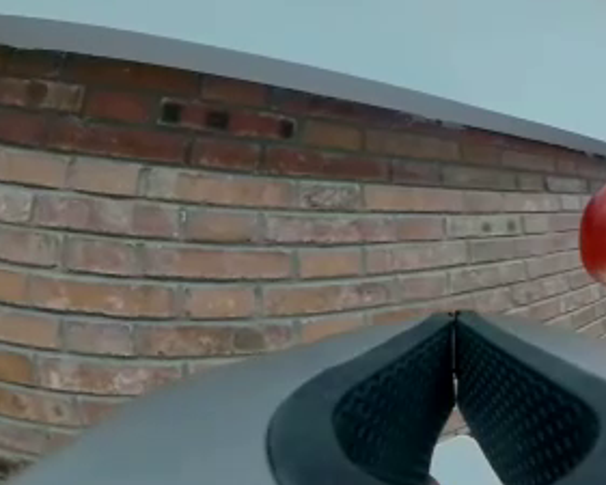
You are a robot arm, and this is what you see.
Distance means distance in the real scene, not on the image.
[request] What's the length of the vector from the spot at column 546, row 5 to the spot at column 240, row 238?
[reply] about 99.7 cm
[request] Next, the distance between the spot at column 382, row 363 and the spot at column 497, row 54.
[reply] about 71.3 cm
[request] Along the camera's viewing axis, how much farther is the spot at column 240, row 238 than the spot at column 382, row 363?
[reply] about 48.3 cm
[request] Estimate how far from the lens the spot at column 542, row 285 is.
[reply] about 69.4 cm
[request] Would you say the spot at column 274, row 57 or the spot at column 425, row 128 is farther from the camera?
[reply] the spot at column 425, row 128
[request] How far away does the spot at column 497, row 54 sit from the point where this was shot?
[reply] about 52.4 cm
